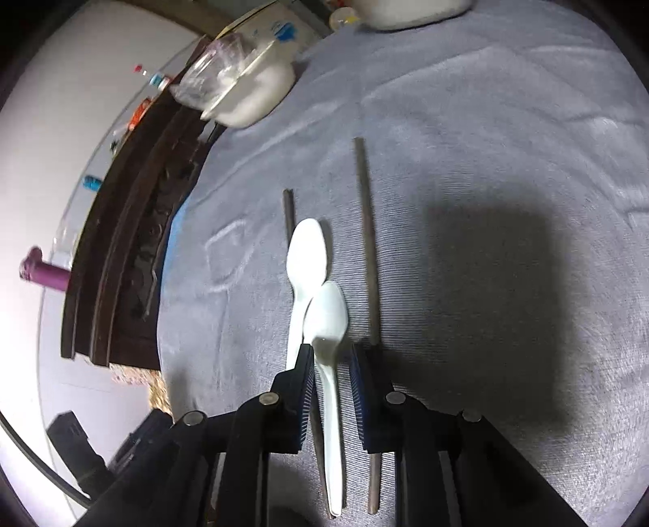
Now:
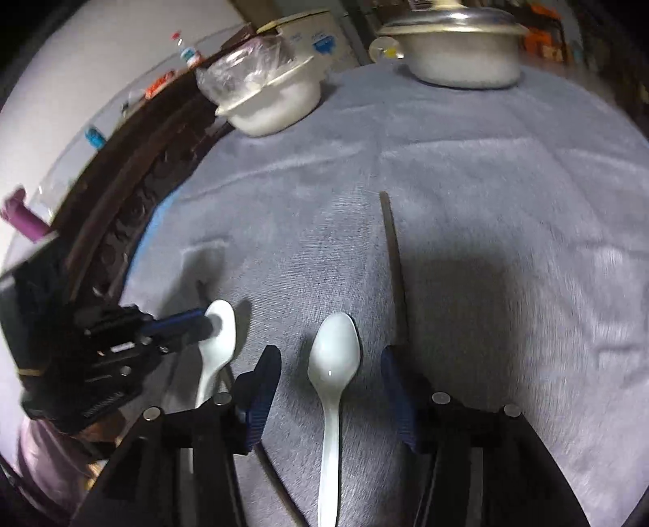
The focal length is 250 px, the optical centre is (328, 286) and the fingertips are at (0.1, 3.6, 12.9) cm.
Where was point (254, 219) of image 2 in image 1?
[263, 192]
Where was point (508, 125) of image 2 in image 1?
[471, 42]
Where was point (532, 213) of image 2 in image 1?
[516, 104]
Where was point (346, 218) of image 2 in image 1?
[345, 159]
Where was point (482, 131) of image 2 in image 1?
[449, 53]
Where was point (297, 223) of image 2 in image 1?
[302, 179]
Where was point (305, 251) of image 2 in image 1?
[315, 198]
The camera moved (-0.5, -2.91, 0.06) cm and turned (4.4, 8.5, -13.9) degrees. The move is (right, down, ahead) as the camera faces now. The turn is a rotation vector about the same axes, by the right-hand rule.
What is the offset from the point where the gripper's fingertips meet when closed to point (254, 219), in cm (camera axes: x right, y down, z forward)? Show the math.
Match in image 1: (263, 192)
Lens distortion: too large to triangulate
Estimated depth ≈ 22.4 cm
Right of the camera ≈ -7.1 cm
Down from the camera ≈ -6.3 cm
From the fingertips = (right, down, depth) - fingertips = (-7.1, -6.3, 22.4) - (0.1, 3.6, 12.9) = (-7.2, -9.9, 9.5) cm
Between the fingers? no
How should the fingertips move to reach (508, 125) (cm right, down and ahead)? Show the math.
Match in image 1: (471, 42)
Lens distortion: too large to triangulate
Estimated depth ≈ 15.0 cm
Right of the camera ≈ 16.8 cm
Down from the camera ≈ -15.1 cm
From the fingertips = (right, down, depth) - fingertips = (16.8, -15.1, 15.0) - (0.1, 3.6, 12.9) = (16.7, -18.7, 2.1) cm
Between the fingers? no
